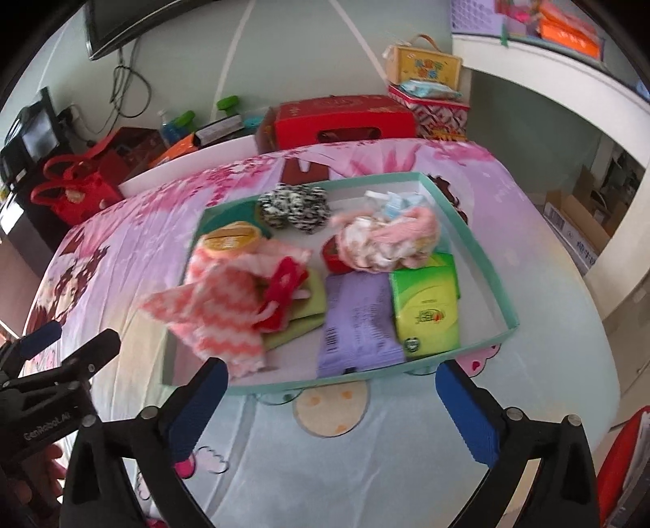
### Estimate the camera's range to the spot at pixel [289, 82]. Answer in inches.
22.4 inches

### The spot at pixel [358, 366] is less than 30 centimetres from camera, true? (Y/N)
Y

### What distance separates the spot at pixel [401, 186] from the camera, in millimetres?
300 millimetres

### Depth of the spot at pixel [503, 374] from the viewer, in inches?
6.3 inches

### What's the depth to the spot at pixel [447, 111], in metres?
0.498 metres

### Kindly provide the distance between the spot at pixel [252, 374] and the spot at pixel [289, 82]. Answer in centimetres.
79.6 centimetres

